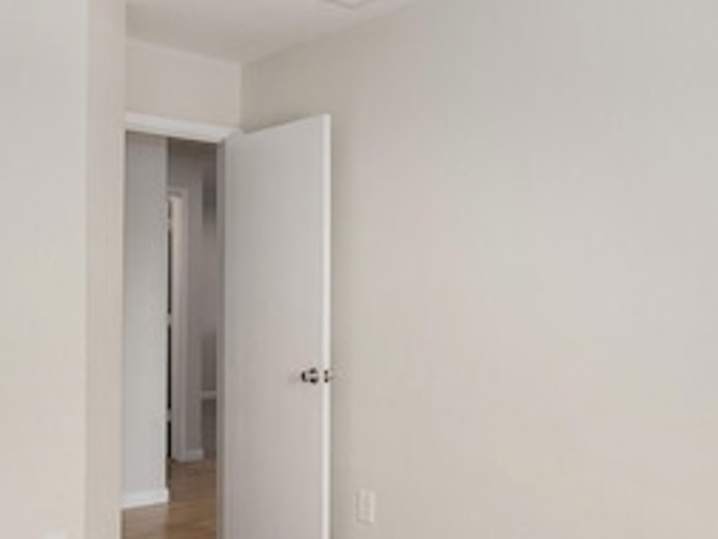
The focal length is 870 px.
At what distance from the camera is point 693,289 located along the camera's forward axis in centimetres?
286

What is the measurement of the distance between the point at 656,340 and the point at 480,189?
35.1 inches

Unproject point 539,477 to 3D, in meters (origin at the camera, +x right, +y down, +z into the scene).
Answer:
(0.63, 0.75, 3.21)

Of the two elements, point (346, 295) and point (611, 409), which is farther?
point (346, 295)

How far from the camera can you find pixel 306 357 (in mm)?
3864

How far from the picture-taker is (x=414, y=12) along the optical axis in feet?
12.2

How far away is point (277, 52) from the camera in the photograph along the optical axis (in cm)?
426

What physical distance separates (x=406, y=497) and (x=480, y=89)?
1677 millimetres

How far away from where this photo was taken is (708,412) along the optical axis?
2816 millimetres

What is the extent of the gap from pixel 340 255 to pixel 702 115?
165cm

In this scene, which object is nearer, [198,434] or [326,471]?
[326,471]

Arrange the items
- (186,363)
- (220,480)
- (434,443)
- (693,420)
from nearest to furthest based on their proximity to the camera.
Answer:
1. (693,420)
2. (434,443)
3. (220,480)
4. (186,363)

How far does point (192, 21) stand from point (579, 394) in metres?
2.22

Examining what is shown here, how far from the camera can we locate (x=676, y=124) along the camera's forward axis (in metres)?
2.93

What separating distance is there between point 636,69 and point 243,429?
7.64 feet

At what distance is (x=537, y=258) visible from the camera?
10.7 ft

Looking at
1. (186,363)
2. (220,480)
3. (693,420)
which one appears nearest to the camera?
(693,420)

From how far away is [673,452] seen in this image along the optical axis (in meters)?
2.89

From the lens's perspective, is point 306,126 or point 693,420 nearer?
point 693,420

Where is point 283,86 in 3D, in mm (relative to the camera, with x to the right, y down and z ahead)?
(-385, -882, 4253)

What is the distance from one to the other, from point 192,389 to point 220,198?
2.77m

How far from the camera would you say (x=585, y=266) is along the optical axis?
313cm

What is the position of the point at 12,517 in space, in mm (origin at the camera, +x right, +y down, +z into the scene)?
(-1181, 846, 2788)
